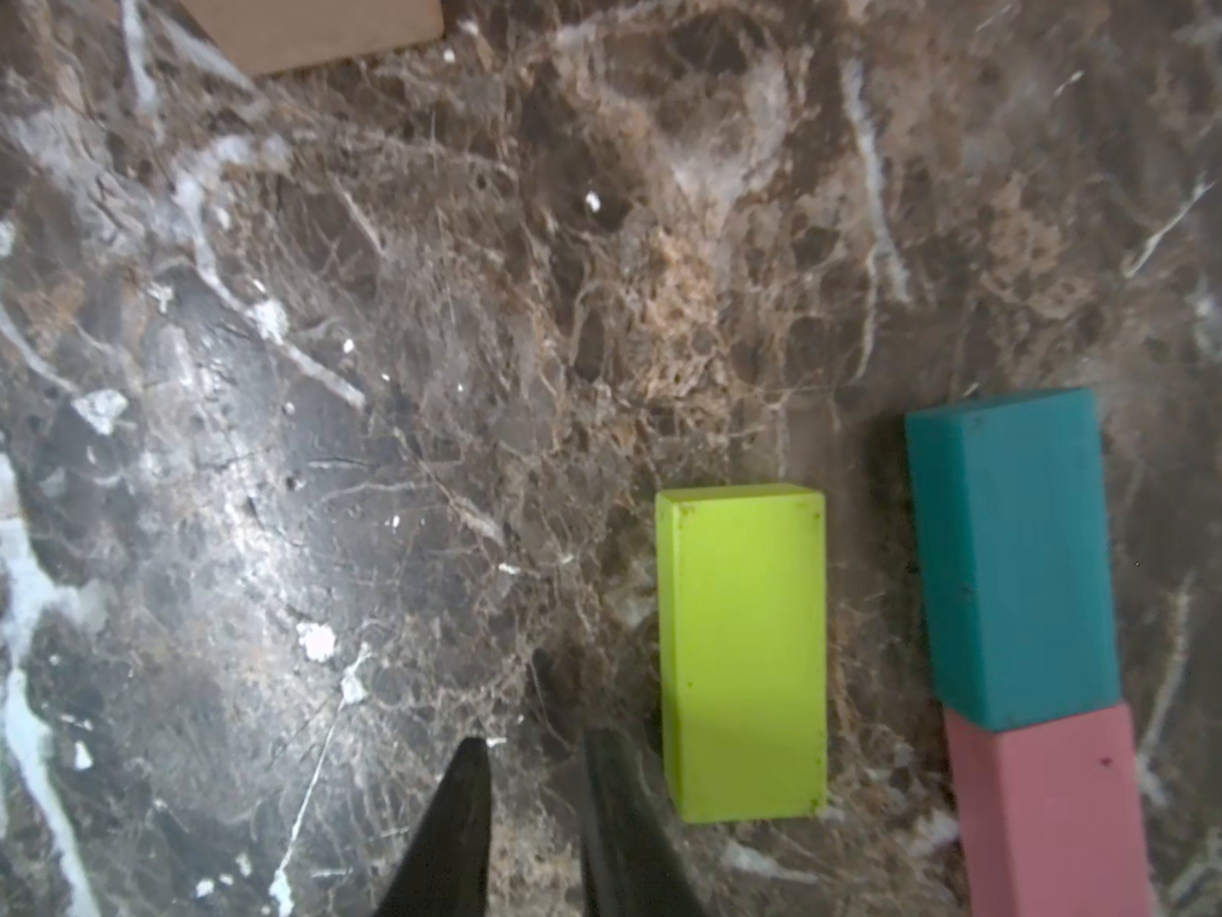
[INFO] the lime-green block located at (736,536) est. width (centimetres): 3.2
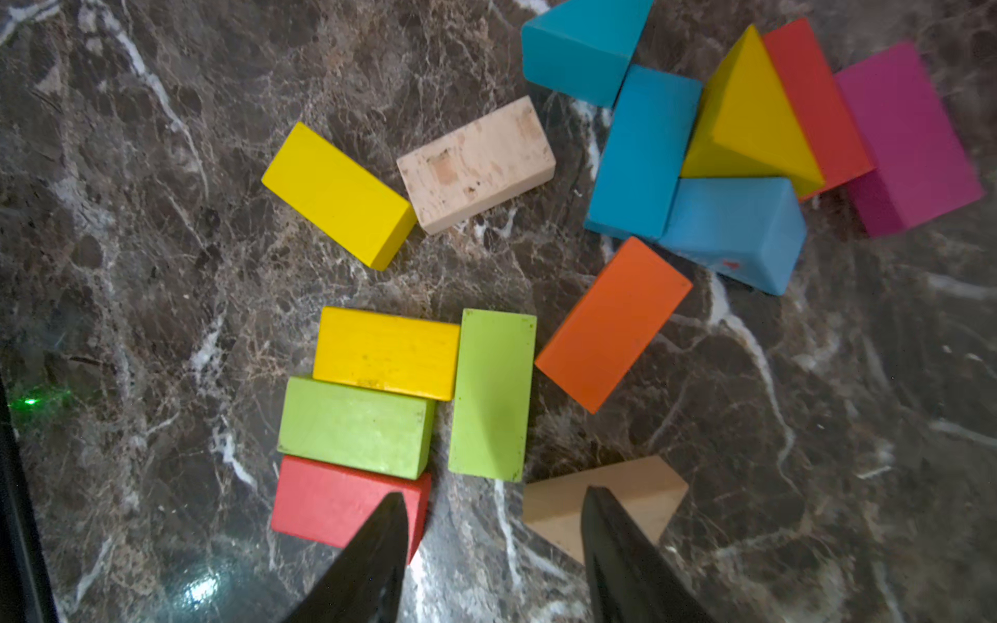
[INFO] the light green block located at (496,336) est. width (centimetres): 2.9
